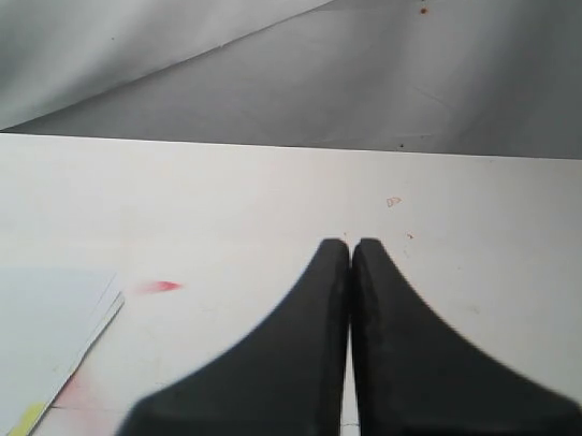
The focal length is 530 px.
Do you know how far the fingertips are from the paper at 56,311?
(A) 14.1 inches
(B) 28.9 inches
A

